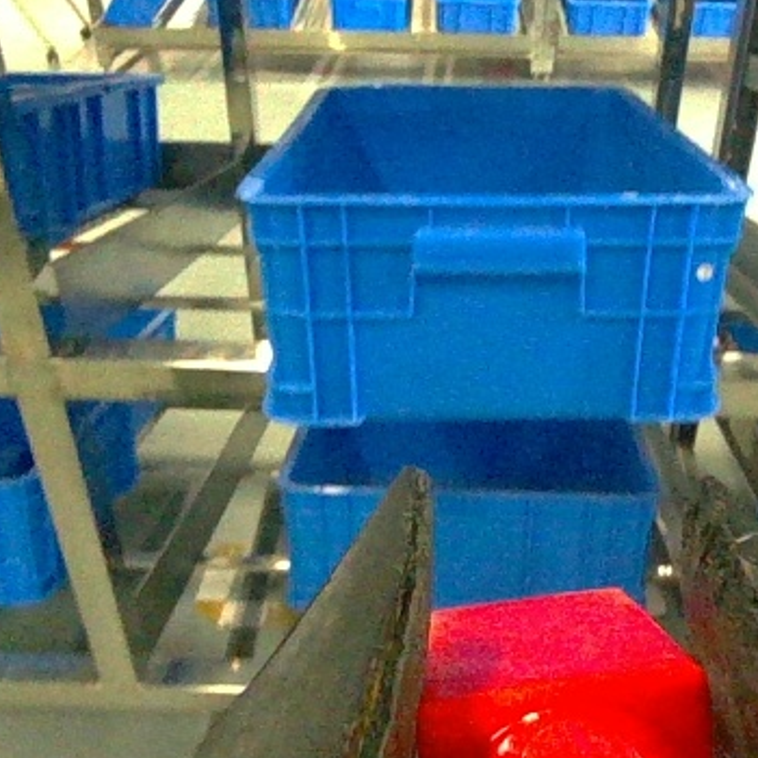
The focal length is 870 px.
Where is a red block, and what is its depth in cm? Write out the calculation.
Pixel: (562, 709)
Endpoints: (421, 703), (709, 703)
Size in pixels = 709 − 421 = 288 px
Physical size ≈ 2.8 cm
Distance from the camera = focal length × physical size ÷ size in pixels = 870 × 2.8 ÷ 288 = 8.5 cm
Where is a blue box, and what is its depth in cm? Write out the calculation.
Pixel: (536, 273)
Endpoints: (261, 256), (733, 250)
Size in pixels = √((733 − 261)² + (256 − 250)²) = 472 px
Physical size ≈ 30.1 cm
Distance from the camera = focal length × physical size ÷ size in pixels = 870 × 30.1 ÷ 472 = 55.5 cm
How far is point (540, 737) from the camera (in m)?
0.080
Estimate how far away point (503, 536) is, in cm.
95.3
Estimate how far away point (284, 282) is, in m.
0.550
